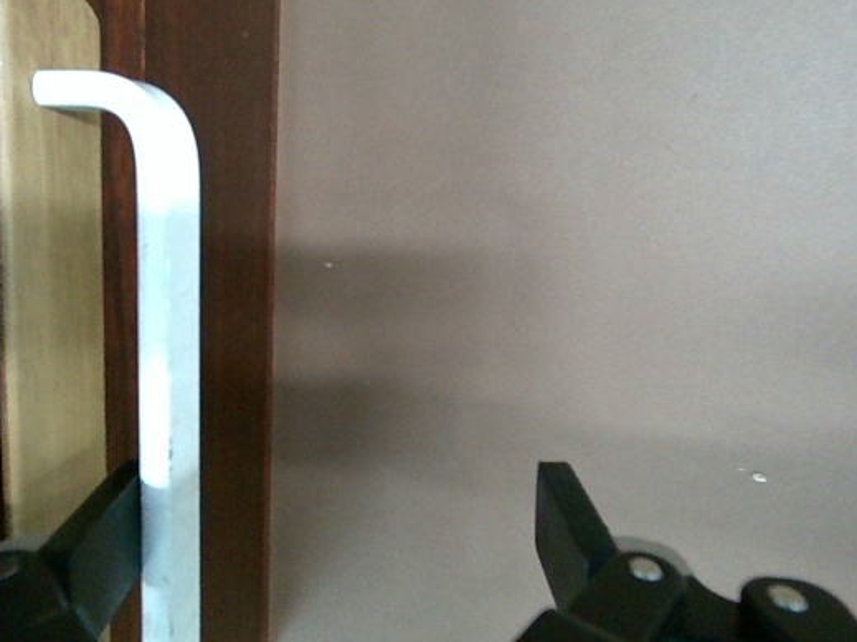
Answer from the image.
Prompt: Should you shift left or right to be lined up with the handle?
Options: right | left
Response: left

